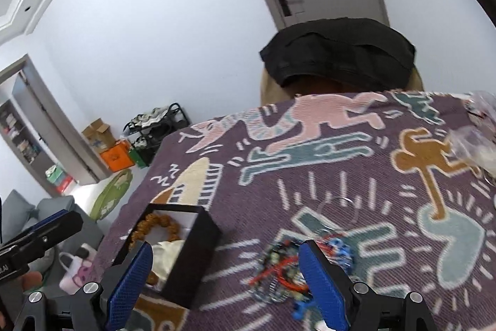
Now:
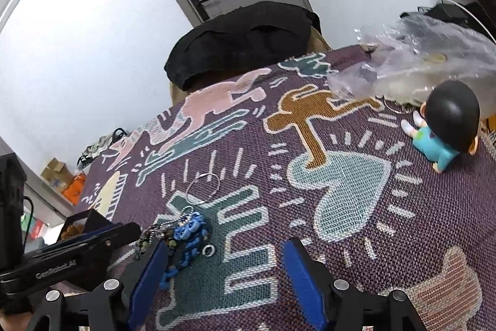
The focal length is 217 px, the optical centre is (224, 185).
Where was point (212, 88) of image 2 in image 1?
[327, 97]
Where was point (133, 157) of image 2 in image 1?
[226, 147]
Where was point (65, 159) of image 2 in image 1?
[110, 122]
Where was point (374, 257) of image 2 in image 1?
[468, 305]
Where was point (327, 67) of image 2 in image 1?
[435, 114]
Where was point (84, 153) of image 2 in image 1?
[134, 120]
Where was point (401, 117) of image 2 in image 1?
[493, 191]
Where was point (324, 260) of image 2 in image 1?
[440, 304]
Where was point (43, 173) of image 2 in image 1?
[84, 131]
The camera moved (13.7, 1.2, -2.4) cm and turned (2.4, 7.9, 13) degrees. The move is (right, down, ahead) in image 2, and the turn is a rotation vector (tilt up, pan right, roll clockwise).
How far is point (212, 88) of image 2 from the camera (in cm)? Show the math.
In image 1: (327, 97)
Lens distortion: too large to triangulate
Depth ~ 43.6 cm
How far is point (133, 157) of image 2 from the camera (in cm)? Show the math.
In image 1: (226, 147)
Lens distortion: too large to triangulate
Depth ~ 46.4 cm
